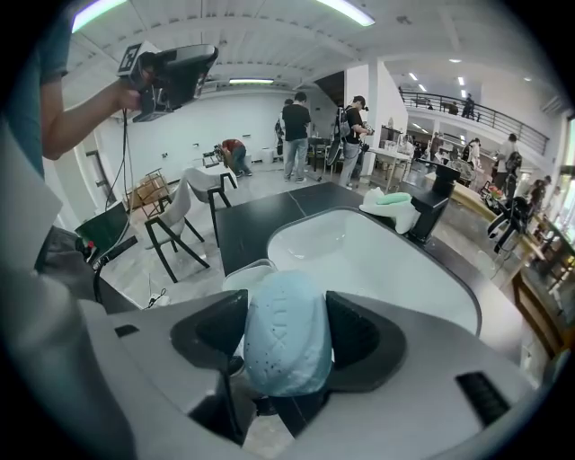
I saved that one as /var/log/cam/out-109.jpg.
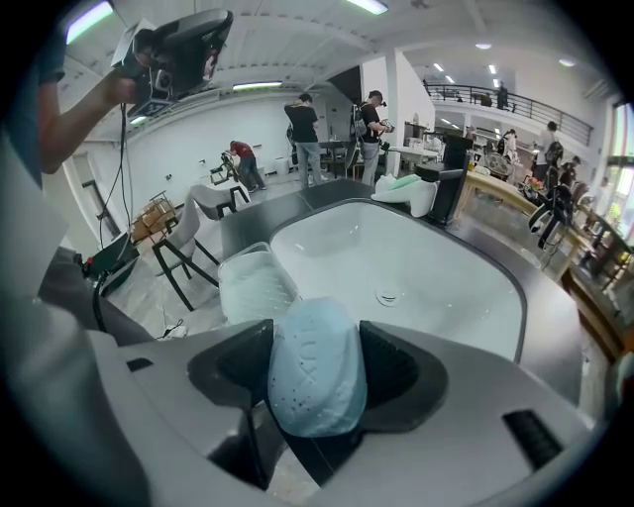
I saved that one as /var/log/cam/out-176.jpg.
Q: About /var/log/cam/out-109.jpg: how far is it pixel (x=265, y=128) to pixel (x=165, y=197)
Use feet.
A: 15.3 ft.
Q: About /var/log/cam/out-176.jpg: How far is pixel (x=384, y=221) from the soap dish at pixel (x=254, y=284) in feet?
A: 1.1 ft.
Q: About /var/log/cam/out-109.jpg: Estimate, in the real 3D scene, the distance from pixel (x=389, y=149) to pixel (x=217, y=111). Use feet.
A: 15.9 ft.
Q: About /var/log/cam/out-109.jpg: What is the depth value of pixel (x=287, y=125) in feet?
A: 6.8 ft.
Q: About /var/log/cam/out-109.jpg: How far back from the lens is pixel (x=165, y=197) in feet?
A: 3.1 ft.
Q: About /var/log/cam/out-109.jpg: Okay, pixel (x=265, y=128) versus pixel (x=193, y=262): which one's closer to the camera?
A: Pixel (x=193, y=262).
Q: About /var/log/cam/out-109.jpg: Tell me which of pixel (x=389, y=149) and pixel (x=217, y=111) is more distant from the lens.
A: Pixel (x=217, y=111).
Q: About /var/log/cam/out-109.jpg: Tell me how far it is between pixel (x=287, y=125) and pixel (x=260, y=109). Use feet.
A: 9.8 ft.
